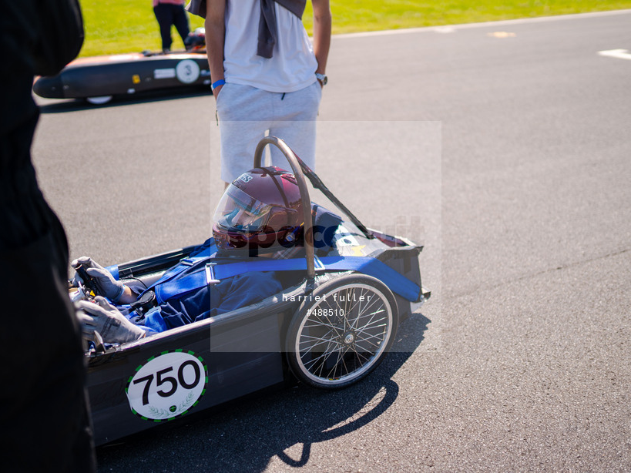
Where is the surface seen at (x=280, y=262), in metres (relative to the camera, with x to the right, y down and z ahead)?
(-0.18, 0.13, 2.78)

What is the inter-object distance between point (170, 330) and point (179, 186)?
3103 mm

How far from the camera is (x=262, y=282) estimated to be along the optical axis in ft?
8.72

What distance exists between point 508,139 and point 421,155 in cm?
115

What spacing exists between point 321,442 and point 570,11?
58.1ft

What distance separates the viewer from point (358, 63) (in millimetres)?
10143

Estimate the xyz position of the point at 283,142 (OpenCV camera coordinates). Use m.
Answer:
(-0.16, -0.47, 2.75)

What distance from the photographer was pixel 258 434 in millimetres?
2572

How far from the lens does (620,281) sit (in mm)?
3657

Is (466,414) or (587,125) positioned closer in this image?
(466,414)

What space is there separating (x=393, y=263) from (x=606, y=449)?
1.34 m

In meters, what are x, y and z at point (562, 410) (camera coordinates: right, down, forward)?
(1.19, 0.84, 2.64)

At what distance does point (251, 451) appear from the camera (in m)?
2.48

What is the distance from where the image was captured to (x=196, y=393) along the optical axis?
8.03 ft

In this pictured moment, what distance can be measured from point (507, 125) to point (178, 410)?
574 cm

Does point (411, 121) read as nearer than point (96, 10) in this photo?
Yes

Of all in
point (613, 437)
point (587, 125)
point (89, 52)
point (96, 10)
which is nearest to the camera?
point (613, 437)

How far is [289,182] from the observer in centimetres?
283

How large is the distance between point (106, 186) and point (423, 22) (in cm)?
1240

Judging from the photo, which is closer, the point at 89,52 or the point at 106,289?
the point at 106,289

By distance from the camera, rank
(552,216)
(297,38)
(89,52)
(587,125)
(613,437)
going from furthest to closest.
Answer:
1. (89,52)
2. (587,125)
3. (552,216)
4. (297,38)
5. (613,437)

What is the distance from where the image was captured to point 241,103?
332 cm

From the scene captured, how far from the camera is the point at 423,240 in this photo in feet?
14.1
